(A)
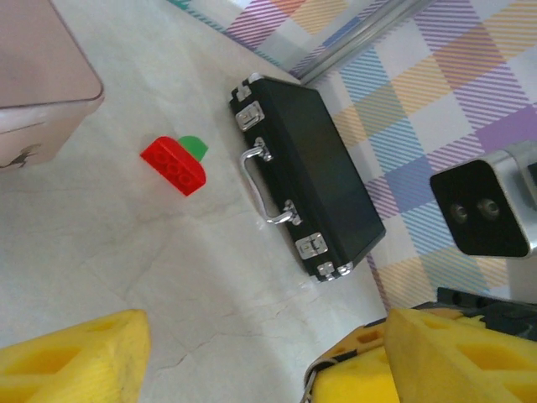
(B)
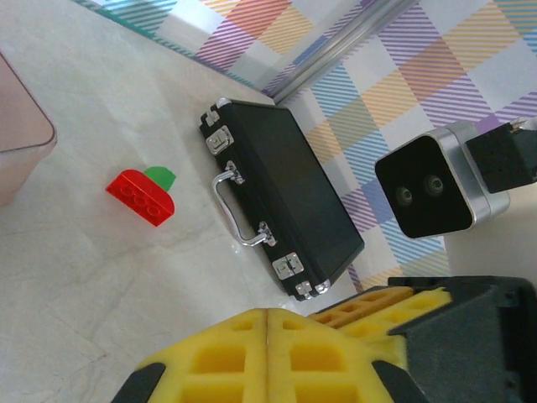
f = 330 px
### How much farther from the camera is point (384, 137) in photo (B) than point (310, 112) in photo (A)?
13.7 cm

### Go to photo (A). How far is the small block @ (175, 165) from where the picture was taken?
32.6 cm

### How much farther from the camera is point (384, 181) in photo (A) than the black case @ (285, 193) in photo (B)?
22.6 cm

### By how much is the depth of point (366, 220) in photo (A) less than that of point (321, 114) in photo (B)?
22.5 cm

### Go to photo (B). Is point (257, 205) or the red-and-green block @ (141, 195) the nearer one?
the red-and-green block @ (141, 195)

